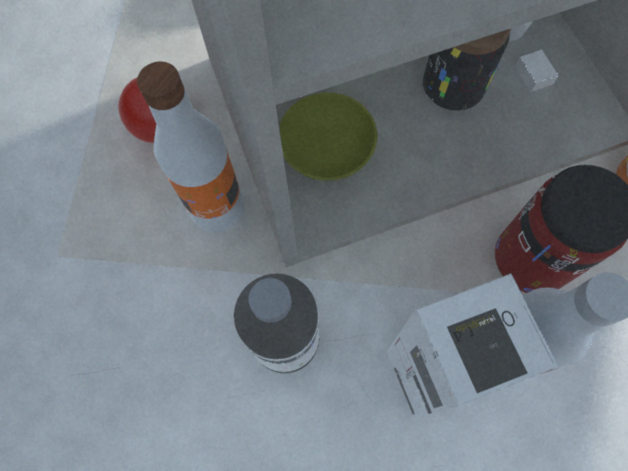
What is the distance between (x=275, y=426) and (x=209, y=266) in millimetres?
175

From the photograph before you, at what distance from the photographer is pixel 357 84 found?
64.7cm

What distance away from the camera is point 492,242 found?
594 millimetres

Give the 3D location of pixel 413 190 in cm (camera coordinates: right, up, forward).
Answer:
(10.6, 4.9, 60.0)

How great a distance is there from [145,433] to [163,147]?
0.901 feet

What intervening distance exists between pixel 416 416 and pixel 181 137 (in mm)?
324

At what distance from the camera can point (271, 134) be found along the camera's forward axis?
0.338 meters

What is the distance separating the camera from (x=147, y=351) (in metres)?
0.561

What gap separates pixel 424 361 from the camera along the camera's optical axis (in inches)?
15.97

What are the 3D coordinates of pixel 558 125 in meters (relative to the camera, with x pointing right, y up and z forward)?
(0.272, 0.122, 0.624)

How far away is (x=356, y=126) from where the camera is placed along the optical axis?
616 mm

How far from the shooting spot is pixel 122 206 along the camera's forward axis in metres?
0.616

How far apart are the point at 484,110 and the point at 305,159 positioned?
0.211 meters

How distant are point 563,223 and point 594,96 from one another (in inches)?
10.55

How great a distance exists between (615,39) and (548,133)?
0.119 meters

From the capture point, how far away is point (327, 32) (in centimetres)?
31.2

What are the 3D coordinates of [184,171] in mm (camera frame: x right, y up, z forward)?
(-109, 54, 470)

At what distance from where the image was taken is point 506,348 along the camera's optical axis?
0.368 meters
